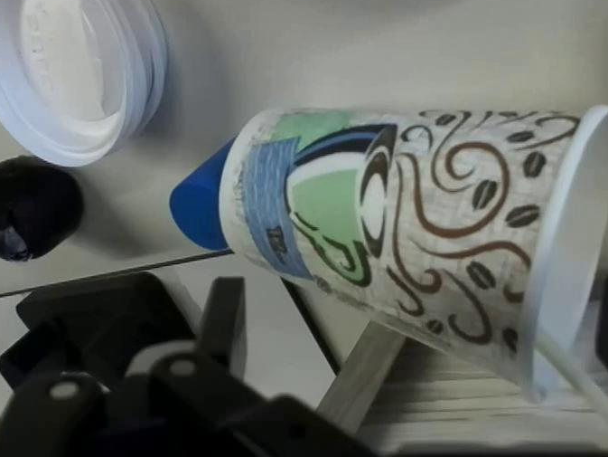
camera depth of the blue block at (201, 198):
0.235 metres.
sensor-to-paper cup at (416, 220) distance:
0.179 metres.
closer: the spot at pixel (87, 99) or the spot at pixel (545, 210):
The spot at pixel (545, 210).
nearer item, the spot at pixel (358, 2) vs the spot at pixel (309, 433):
The spot at pixel (309, 433).
